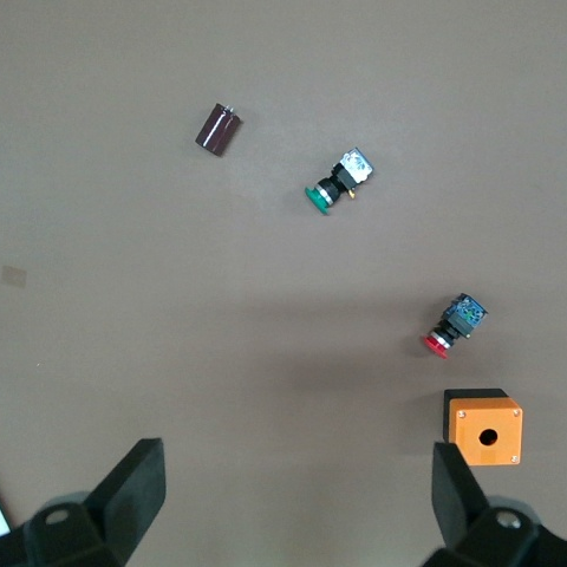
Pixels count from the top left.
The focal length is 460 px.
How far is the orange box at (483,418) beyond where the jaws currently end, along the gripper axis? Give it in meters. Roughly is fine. 0.35 m in the pointing direction.
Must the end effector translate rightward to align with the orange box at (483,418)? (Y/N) Y
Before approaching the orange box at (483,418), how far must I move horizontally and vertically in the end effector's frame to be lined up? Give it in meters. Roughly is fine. Move the gripper 0.19 m right and 0.14 m down.
